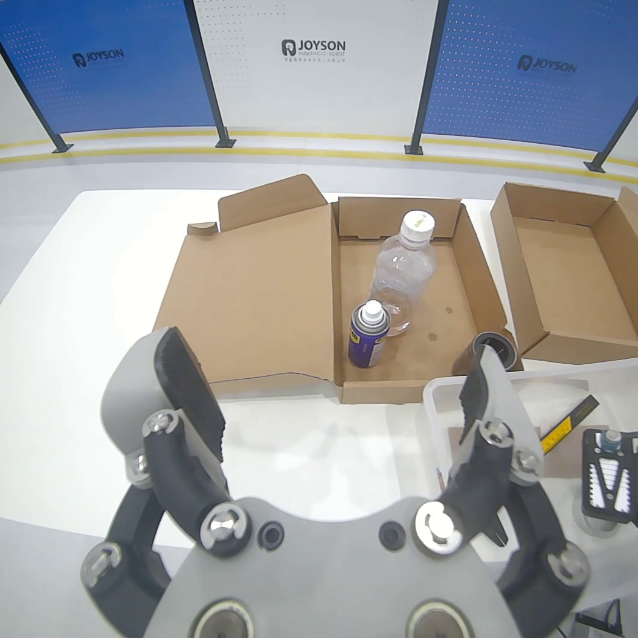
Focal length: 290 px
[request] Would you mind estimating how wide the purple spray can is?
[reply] 4.1 centimeters
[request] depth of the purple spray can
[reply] 31.9 centimeters
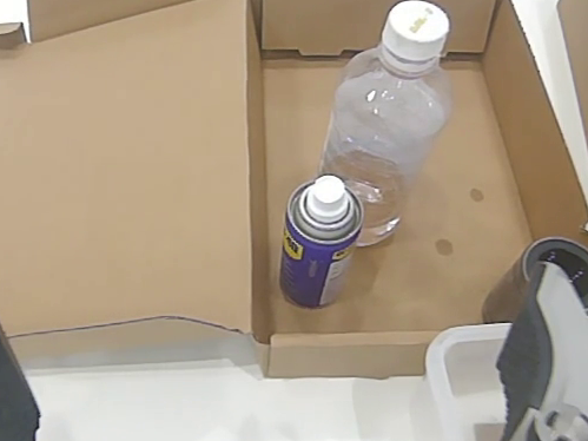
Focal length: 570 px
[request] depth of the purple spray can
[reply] 32.5 centimeters
